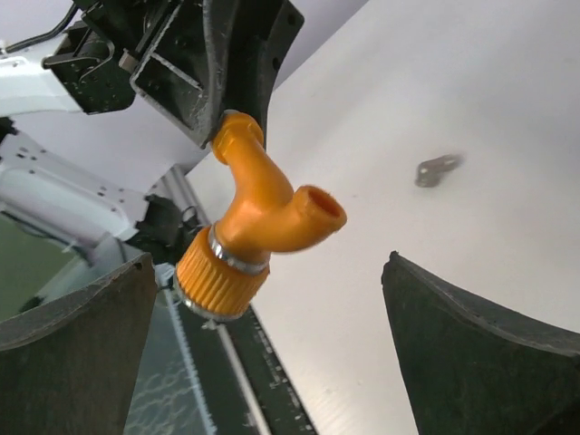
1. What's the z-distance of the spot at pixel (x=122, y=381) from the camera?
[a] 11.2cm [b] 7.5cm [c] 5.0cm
a
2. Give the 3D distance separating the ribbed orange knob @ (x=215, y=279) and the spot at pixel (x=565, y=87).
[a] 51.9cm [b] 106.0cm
a
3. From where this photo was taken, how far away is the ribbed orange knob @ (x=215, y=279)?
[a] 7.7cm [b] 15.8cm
b
